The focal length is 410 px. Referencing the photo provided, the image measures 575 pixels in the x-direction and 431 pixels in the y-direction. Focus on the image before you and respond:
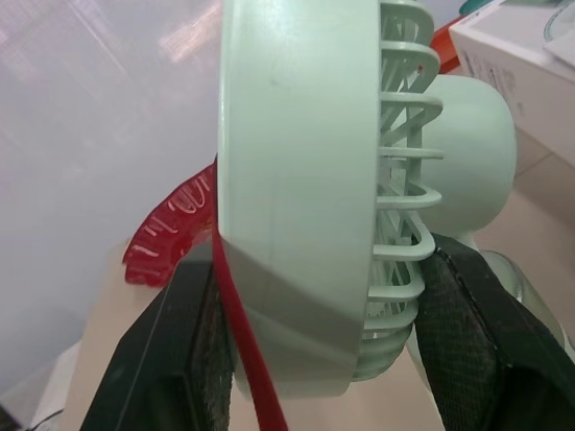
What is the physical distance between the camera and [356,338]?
2.82 inches

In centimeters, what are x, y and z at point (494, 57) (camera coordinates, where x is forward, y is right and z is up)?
(35.3, 18.2, 13.9)

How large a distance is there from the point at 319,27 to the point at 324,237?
0.034m

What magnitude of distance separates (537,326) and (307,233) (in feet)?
0.123

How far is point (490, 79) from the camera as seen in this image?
0.386 m

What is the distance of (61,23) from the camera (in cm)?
66.2

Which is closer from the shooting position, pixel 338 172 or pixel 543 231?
pixel 338 172

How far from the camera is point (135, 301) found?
0.519 metres

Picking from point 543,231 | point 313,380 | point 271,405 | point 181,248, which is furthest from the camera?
point 181,248

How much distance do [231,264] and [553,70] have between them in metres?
0.301

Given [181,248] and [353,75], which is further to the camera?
[181,248]

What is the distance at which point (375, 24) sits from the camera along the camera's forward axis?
65 millimetres

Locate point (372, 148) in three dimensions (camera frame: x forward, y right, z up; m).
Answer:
(0.063, 0.013, 0.010)

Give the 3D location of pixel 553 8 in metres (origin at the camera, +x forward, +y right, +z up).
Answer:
(0.329, 0.220, 0.171)

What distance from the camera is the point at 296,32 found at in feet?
0.216

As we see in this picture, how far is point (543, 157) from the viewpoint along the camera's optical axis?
328 mm

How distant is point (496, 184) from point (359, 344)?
0.068 meters

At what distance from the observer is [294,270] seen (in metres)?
0.066

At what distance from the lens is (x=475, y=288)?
2.55 inches

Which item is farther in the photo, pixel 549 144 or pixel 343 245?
pixel 549 144

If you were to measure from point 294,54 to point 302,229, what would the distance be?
0.028m

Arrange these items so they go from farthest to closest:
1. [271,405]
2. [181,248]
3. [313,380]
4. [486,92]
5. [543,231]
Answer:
[181,248] → [543,231] → [486,92] → [313,380] → [271,405]

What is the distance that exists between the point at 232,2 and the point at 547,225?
28.4cm
